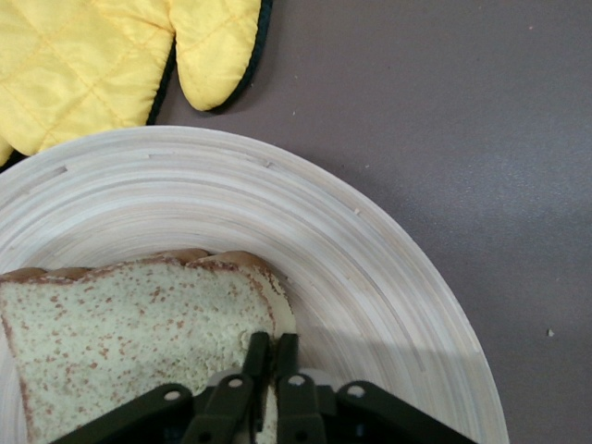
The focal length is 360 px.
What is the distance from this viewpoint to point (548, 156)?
17.4 cm

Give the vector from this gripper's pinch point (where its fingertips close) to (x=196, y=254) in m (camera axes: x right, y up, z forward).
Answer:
(-0.037, 0.045, 0.003)

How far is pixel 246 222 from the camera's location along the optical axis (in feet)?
0.543

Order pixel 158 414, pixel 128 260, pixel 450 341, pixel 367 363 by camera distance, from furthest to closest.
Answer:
pixel 128 260 → pixel 367 363 → pixel 450 341 → pixel 158 414

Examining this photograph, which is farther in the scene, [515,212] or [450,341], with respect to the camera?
[515,212]

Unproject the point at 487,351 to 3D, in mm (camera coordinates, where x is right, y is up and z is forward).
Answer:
(94, -63, 176)

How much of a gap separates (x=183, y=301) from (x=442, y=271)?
0.125 m

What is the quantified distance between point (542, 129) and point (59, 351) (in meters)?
0.246

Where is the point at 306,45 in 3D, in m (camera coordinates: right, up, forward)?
(0.005, 0.097, 0.195)

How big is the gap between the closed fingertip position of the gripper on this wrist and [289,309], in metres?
0.021

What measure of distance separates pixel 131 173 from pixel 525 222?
0.192 metres

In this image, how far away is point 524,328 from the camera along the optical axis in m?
0.173

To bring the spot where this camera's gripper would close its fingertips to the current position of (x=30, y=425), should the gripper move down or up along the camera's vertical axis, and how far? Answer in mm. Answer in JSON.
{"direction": "down", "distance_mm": 28}

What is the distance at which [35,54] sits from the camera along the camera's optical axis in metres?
0.191

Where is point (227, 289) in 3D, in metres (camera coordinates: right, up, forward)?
(-0.030, -0.028, 0.150)

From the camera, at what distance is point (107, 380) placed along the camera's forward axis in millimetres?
151

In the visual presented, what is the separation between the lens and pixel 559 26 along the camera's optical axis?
17.5 cm

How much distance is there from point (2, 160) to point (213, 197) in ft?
0.484

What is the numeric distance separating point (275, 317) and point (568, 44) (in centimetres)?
19.2

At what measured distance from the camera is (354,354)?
163 millimetres

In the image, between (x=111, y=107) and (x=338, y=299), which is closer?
(x=338, y=299)

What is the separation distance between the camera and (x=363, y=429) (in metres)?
0.103

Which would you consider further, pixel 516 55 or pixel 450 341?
pixel 516 55

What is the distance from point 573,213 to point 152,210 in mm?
204

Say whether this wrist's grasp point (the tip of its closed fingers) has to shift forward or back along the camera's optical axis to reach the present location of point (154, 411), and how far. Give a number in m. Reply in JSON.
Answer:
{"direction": "back", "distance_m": 0.062}

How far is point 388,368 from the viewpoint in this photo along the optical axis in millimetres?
156

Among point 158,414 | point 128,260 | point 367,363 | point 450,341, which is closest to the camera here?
point 158,414
